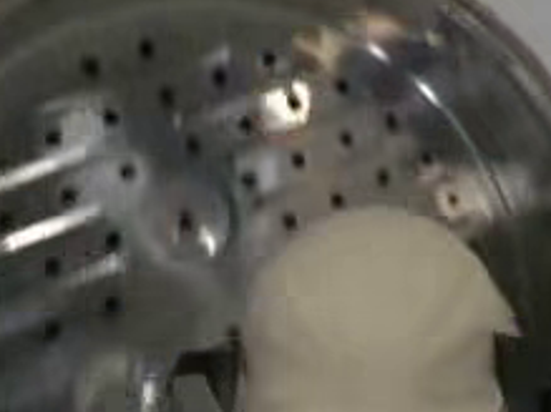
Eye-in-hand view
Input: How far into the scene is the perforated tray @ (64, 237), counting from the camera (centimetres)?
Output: approx. 33.0 cm
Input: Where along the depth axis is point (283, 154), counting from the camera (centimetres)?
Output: approx. 36.1 cm
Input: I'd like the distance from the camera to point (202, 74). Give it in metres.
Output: approx. 0.357 m
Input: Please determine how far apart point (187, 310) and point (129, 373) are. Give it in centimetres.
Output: approx. 3.3 cm
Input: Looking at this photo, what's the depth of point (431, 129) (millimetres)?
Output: approx. 373 mm
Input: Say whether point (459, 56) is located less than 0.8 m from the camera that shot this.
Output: yes
